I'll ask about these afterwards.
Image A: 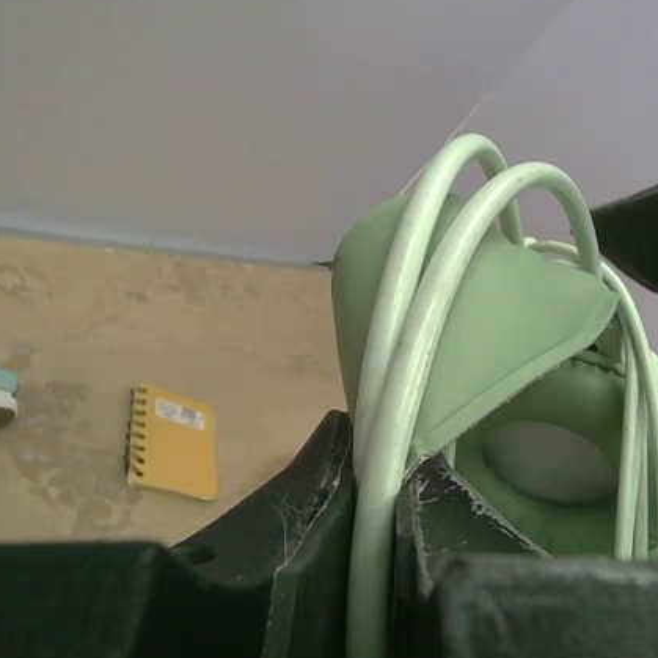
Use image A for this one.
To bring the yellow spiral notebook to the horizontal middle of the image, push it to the right.
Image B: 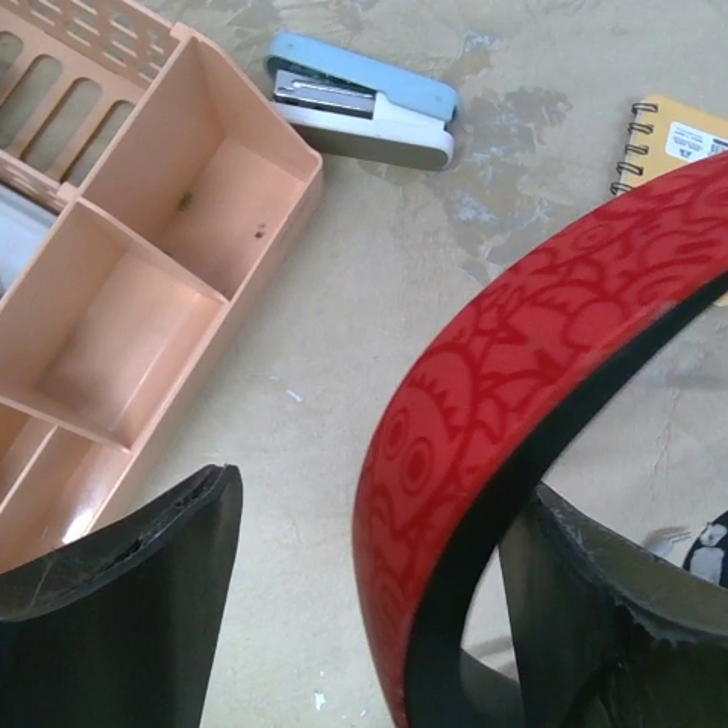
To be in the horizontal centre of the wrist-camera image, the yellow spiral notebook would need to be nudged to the left.
